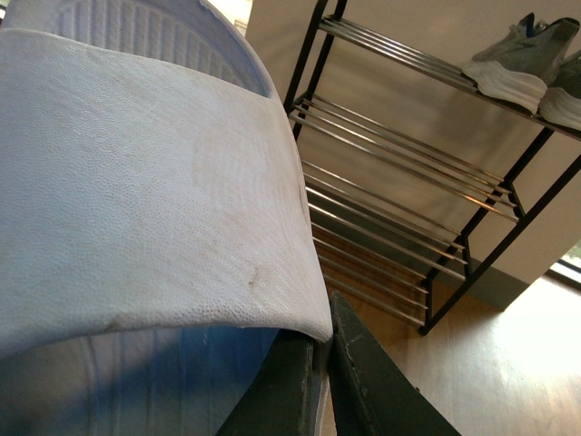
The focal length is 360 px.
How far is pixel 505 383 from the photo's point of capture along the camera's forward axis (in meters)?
0.825

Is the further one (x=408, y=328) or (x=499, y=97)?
(x=408, y=328)

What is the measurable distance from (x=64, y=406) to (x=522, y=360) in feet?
3.460

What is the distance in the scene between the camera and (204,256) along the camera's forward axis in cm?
6.3

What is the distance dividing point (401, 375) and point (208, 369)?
67 millimetres

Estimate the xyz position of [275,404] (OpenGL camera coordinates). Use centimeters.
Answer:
(-0.3, -3.1, -6.0)

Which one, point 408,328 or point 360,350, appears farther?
point 408,328

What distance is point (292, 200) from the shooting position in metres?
0.091

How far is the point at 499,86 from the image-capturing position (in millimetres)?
519

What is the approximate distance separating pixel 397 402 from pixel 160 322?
4.2 centimetres

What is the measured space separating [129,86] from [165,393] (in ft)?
0.309

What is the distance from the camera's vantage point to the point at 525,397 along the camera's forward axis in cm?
81.3

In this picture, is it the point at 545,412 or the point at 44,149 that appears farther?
the point at 545,412

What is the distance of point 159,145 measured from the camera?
0.070m

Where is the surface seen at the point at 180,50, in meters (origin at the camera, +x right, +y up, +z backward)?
(-0.036, 0.056, -0.117)

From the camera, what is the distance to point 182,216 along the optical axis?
6.4cm

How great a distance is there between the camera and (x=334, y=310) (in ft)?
0.274
